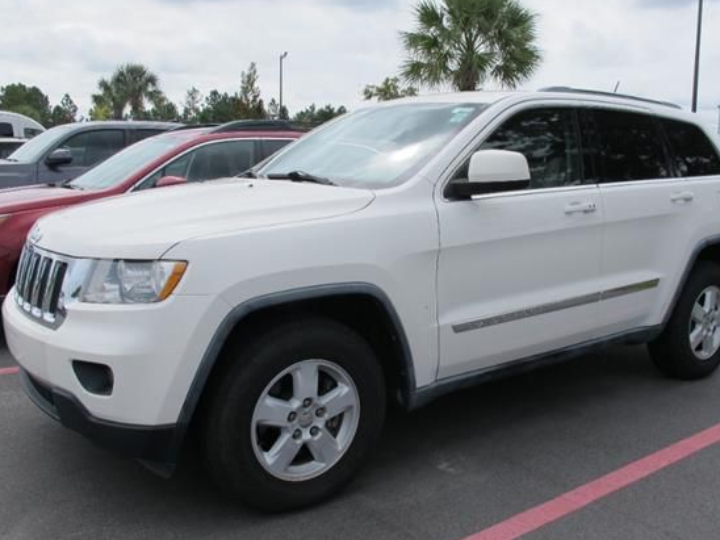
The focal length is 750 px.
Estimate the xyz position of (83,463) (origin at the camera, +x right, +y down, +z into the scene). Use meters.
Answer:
(-1.36, 0.95, 3.70)

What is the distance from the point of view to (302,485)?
3.13 meters

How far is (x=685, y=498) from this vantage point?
329 centimetres

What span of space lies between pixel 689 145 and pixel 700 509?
8.28 ft

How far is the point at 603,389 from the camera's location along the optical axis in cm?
479

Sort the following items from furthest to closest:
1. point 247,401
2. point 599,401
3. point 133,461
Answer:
point 599,401
point 133,461
point 247,401

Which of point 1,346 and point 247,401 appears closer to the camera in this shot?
point 247,401

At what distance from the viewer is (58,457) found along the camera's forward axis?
148 inches

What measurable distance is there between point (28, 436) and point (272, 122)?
4534 mm

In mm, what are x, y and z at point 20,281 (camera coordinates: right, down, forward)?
(-1576, 55, 3512)

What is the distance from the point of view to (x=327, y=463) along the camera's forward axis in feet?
10.4

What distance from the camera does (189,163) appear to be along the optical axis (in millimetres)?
6653

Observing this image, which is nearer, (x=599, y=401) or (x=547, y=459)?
(x=547, y=459)

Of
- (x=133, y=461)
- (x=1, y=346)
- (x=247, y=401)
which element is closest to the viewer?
(x=247, y=401)

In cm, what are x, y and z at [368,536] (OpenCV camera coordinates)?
(3, 107, 300)

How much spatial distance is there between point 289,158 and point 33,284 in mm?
1638

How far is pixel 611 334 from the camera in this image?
4.26 meters

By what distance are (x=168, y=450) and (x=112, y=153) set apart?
6.99m

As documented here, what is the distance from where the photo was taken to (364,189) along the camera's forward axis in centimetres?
342

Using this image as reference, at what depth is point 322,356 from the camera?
3.06 metres

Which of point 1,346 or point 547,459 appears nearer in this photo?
point 547,459

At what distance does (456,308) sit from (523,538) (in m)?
1.04

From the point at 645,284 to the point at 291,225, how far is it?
2358 millimetres
